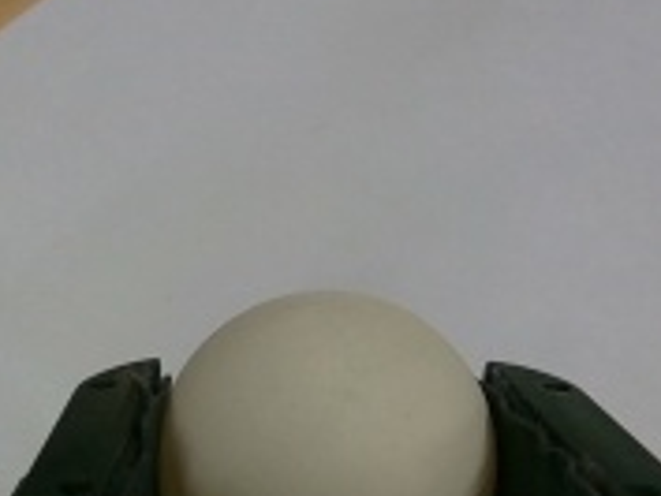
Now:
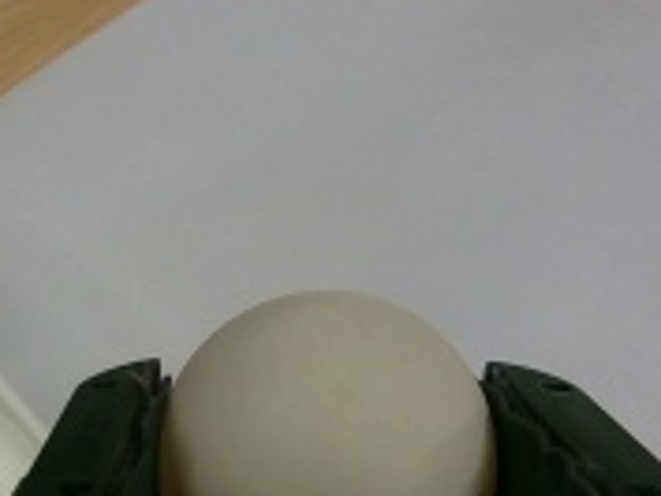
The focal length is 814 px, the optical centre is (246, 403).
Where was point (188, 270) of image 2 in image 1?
[59, 326]
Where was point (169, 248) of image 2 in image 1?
[38, 302]
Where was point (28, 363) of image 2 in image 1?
out of view
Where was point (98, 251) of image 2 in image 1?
out of view
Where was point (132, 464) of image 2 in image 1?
on the gripper
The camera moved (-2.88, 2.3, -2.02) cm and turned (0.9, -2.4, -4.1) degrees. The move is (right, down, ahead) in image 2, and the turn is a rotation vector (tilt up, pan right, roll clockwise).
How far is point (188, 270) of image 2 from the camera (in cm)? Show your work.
In image 1: (59, 326)
Lens distortion: small
With the camera's turn undone = (59, 326) rotated by (-0.9, 2.4, 4.1) degrees = (100, 328)
Disparity in x = 100 - 188 = -88 px
Pixels from centre = 100 - 246 = -146 px
Depth = (focal length * move right - pixels from centre * move ahead) / disparity = (814 * (-2.88) - (-146) * (-2.02)) / (-88) = (-2344.32 - 294.92) / (-88) = -2639.24 / (-88) = 30.0 cm
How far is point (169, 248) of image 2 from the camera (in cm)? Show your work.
In image 1: (38, 302)
Lens distortion: small
With the camera's turn undone = (38, 302) rotated by (-0.9, 2.4, 4.1) degrees = (81, 303)
Disparity in x = 81 - 169 = -88 px
Pixels from centre = 81 - 246 = -165 px
Depth = (focal length * move right - pixels from centre * move ahead) / disparity = (814 * (-2.88) - (-165) * (-2.02)) / (-88) = (-2344.32 - 333.3) / (-88) = -2677.62 / (-88) = 30.4 cm
